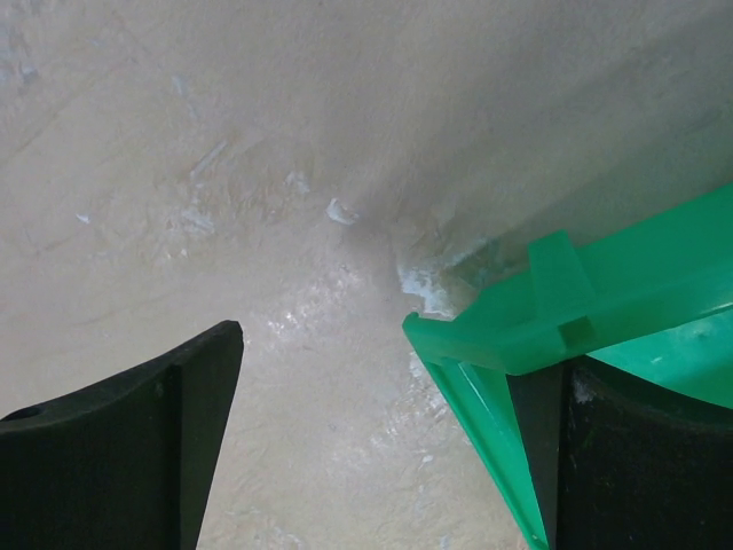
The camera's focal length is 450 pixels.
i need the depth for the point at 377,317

Roughly 201 millimeters.

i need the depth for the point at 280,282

Roughly 207 millimeters.

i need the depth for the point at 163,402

Roughly 94 millimeters.

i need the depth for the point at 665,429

Roughly 65 millimeters.

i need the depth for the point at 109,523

Roughly 77 millimeters.

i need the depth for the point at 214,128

Roughly 191 millimeters.

